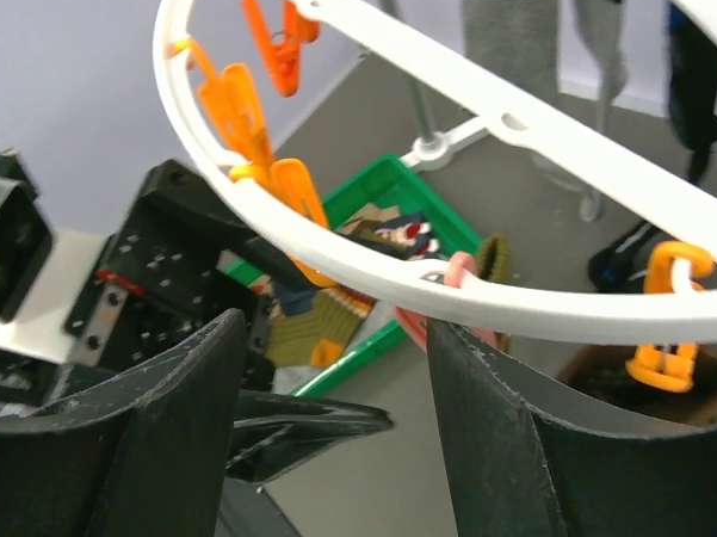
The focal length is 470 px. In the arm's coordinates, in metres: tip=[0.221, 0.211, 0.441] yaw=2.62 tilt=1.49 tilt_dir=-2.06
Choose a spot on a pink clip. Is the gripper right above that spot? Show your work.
Pink clip: pixel (458, 270)
Going straight down, the gripper lands at: (487, 497)
Error right in the picture ~ 0.040 m, ignoring height (the point only appears left of the landing spot because of the viewpoint)
Error up in the picture ~ 0.006 m
Picture right, in the arm's axes = (cos(yaw), sin(yaw)) = (cos(2.62), sin(2.62)) = (-0.867, 0.498)
Picture up, in the arm's axes = (-sin(yaw), cos(yaw)) = (-0.498, -0.867)
Move = error right * picture right + error up * picture up = 0.040 * (-0.867, 0.498) + 0.006 * (-0.498, -0.867) = (-0.038, 0.015) m
New position = tip + move = (0.221, 0.211) + (-0.038, 0.015) = (0.183, 0.226) m
Length of the move = sqrt((-0.038)**2 + 0.015**2) = 0.041 m
Lined up (within 0.02 m)? 0.041 >= 0.02, so no
